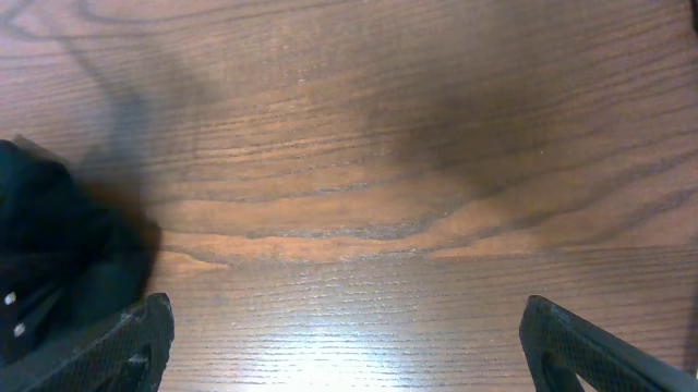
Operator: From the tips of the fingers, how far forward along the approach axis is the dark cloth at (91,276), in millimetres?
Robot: 125 mm
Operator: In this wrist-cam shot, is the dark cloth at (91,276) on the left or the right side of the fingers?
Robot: left
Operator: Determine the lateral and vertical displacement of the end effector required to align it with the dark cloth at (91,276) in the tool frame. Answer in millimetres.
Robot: left by 178 mm, down by 81 mm
